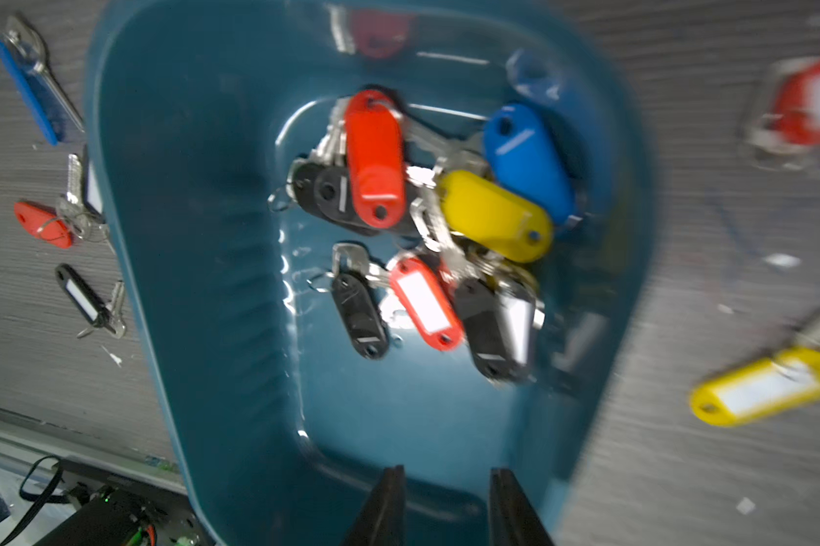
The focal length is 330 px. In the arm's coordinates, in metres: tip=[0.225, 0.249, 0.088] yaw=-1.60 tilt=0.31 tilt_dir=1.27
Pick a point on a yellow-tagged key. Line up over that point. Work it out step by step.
Yellow-tagged key: pixel (500, 221)
Where the gripper would land: (498, 363)
Error right in the image ~ -0.002 m
Error up in the image ~ 0.060 m
Image right, in the arm's axes = (cos(yaw), sin(yaw)) = (cos(-1.60), sin(-1.60)) = (-0.029, -1.000)
Image up, in the arm's axes = (-sin(yaw), cos(yaw)) = (1.000, -0.029)
Move = error right * image right + error up * image up = -0.002 * (-0.029, -1.000) + 0.060 * (1.000, -0.029) = (0.060, 0.000) m
New position = tip + move = (0.225, 0.249) + (0.060, 0.000) = (0.285, 0.249) m
Distance to move = sqrt(0.060**2 + 0.000**2) = 0.060 m
Already lined up (within 0.02 m)? 0.060 >= 0.02, so no
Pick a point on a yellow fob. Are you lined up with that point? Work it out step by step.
Yellow fob: pixel (778, 383)
Where the gripper would land: (498, 363)
Error right in the image ~ 0.107 m
Error up in the image ~ 0.004 m
Image right, in the arm's axes = (cos(yaw), sin(yaw)) = (cos(-1.60), sin(-1.60)) = (-0.029, -1.000)
Image up, in the arm's axes = (-sin(yaw), cos(yaw)) = (1.000, -0.029)
Move = error right * image right + error up * image up = 0.107 * (-0.029, -1.000) + 0.004 * (1.000, -0.029) = (0.001, -0.107) m
New position = tip + move = (0.225, 0.249) + (0.001, -0.107) = (0.226, 0.142) m
Distance to move = sqrt(0.001**2 + (-0.107)**2) = 0.107 m
Lined up (within 0.02 m)? 0.107 >= 0.02, so no
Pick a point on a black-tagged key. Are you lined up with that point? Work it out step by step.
Black-tagged key: pixel (357, 308)
Where the gripper would land: (498, 363)
Error right in the image ~ -0.070 m
Error up in the image ~ 0.017 m
Image right, in the arm's axes = (cos(yaw), sin(yaw)) = (cos(-1.60), sin(-1.60)) = (-0.029, -1.000)
Image up, in the arm's axes = (-sin(yaw), cos(yaw)) = (1.000, -0.029)
Move = error right * image right + error up * image up = -0.070 * (-0.029, -1.000) + 0.017 * (1.000, -0.029) = (0.019, 0.070) m
New position = tip + move = (0.225, 0.249) + (0.019, 0.070) = (0.244, 0.319) m
Distance to move = sqrt(0.019**2 + 0.070**2) = 0.073 m
Lined up (within 0.02 m)? 0.073 >= 0.02, so no
